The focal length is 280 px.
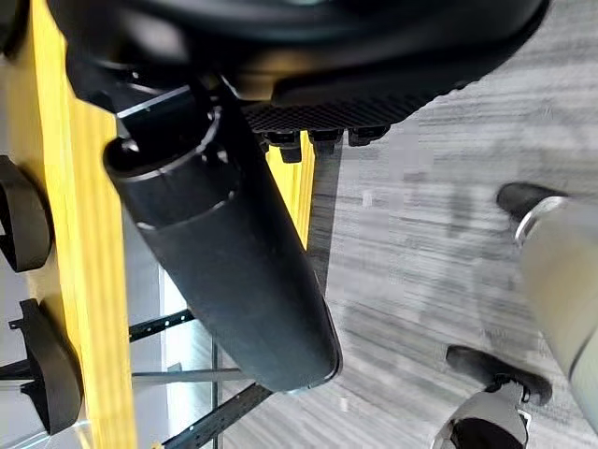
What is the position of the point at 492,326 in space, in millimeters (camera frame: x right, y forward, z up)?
(399, 572, -194)

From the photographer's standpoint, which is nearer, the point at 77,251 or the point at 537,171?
the point at 77,251

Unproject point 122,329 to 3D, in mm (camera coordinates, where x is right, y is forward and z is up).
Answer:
(-238, 384, -133)

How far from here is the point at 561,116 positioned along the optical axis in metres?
0.47

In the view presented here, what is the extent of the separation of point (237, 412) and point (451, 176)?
0.68 m

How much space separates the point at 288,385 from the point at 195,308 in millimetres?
46

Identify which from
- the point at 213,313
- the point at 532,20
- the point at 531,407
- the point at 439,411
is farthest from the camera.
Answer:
the point at 439,411

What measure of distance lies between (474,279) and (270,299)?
0.64 meters

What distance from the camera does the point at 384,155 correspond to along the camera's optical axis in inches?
26.56

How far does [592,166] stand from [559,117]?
9.9 cm

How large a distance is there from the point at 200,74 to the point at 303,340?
0.07 meters

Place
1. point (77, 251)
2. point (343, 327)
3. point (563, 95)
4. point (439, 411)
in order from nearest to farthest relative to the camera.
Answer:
point (77, 251), point (563, 95), point (439, 411), point (343, 327)

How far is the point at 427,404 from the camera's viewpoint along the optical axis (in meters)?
0.67

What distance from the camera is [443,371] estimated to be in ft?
2.11

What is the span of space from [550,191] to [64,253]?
76.9 cm

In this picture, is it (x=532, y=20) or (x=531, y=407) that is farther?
(x=531, y=407)

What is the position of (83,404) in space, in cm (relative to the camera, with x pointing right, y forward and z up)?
(-30.6, 40.1, -24.8)

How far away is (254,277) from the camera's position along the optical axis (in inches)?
2.75

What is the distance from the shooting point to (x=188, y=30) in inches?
1.71

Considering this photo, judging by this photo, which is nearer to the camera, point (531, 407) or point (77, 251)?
point (77, 251)

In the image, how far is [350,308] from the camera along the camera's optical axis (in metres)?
0.78

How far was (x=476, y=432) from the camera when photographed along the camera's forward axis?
0.35 meters

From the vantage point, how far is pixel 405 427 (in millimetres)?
713
